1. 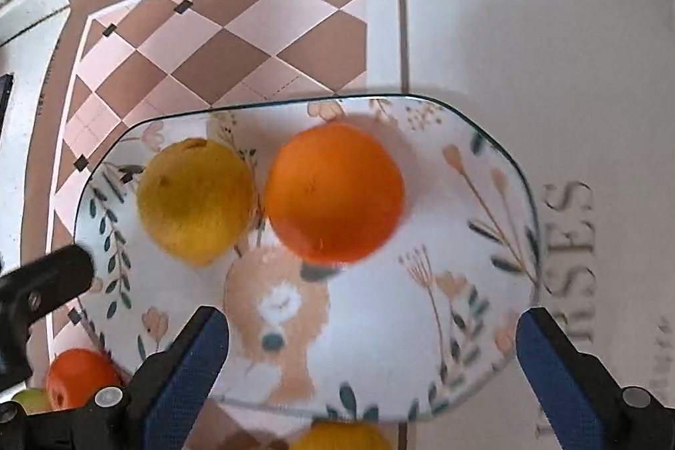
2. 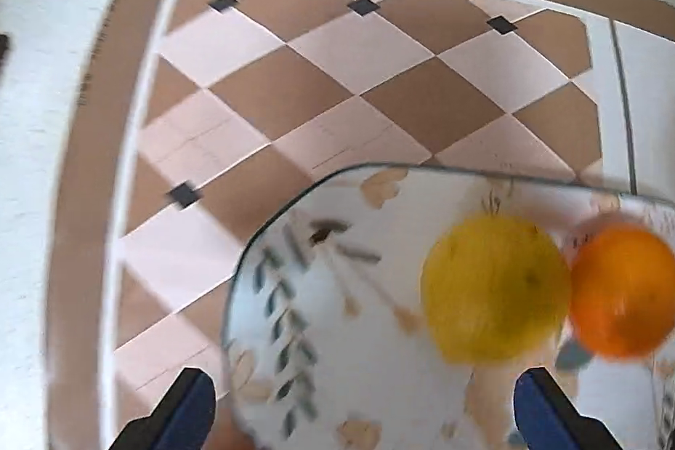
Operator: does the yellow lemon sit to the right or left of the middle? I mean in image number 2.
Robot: right
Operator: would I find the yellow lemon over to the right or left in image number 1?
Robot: left
